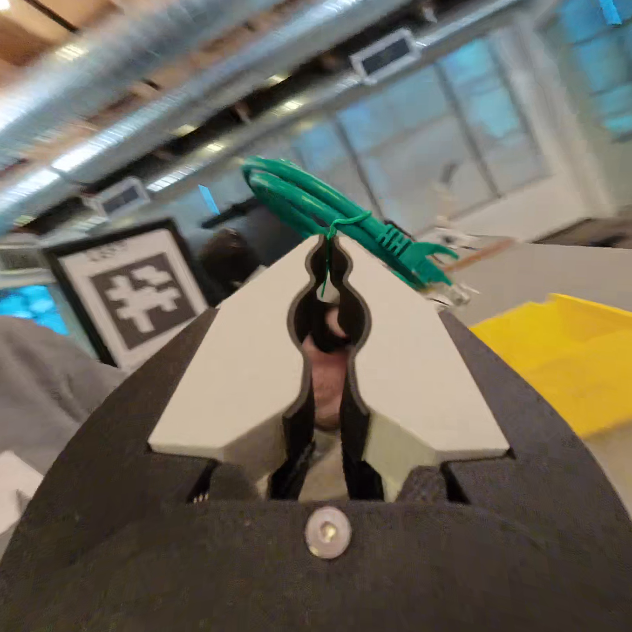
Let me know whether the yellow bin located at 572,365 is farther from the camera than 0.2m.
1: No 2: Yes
2
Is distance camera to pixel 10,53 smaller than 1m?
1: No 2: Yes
1
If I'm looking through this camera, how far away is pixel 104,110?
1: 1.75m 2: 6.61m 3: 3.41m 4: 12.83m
3
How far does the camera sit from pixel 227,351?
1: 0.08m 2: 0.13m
1
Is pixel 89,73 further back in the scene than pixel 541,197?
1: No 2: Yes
1
